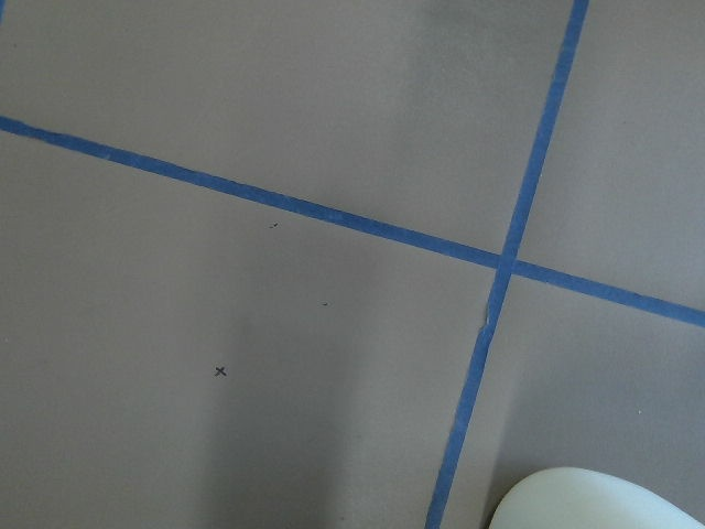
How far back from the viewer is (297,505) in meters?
0.347

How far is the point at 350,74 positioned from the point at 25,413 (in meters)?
0.331

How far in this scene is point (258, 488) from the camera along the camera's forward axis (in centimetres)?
34.9

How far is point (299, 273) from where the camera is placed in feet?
1.156

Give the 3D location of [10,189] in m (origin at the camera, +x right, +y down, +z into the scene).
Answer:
(-0.247, -0.053, 0.365)

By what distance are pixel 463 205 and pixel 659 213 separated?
0.429ft

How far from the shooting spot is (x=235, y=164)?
1.172 feet

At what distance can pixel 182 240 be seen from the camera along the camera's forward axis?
0.357 meters

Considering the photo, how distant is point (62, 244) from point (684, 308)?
43.0cm

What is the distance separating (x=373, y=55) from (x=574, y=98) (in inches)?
5.53

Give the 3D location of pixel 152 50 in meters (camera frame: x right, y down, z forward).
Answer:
(-0.144, -0.152, 0.364)

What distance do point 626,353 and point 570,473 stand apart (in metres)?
0.087

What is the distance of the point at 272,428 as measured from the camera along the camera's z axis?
0.350 meters

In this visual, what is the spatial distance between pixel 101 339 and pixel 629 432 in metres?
0.366

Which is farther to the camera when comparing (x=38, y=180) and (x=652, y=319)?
(x=38, y=180)

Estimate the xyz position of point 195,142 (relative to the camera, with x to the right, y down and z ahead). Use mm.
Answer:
(-112, -85, 359)

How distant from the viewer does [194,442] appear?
0.352m

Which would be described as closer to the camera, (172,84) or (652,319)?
(652,319)

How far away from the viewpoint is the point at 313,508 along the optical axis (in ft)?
1.137

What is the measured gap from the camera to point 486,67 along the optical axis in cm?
35.1
